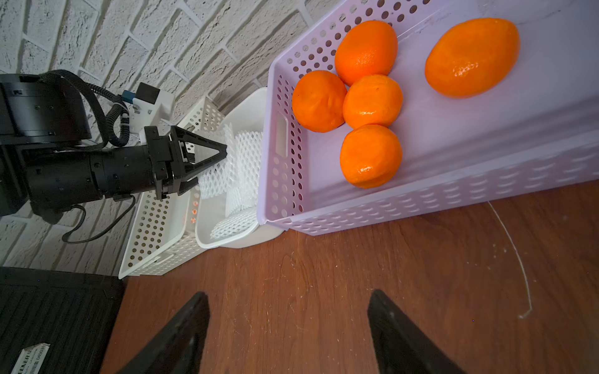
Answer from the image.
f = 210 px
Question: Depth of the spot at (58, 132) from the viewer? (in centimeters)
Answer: I'd estimate 21.1 cm.

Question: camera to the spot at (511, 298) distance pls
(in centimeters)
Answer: 14.2 cm, roughly.

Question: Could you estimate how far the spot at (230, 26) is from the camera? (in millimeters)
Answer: The camera is 418 mm from the spot at (230, 26).

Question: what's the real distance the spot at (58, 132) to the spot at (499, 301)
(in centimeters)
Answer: Looks like 40.3 cm.

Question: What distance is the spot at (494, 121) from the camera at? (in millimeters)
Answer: The camera is 182 mm from the spot at (494, 121).

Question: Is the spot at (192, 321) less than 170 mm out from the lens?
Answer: Yes.

